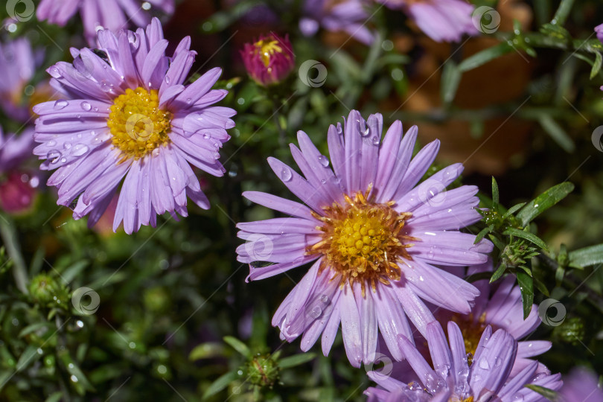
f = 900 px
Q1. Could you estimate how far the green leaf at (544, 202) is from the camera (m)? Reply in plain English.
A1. It's 0.120 meters away.

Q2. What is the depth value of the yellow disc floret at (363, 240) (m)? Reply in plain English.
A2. Close to 0.124 meters.

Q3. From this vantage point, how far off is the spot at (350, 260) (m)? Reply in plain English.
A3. The spot at (350, 260) sits about 0.124 meters away.

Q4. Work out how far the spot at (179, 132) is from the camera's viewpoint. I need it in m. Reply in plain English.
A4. Close to 0.125 meters.

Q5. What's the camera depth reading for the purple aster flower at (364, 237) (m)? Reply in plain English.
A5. The depth is 0.124 meters.

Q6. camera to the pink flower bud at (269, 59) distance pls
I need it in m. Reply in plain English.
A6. Approximately 0.130 meters.

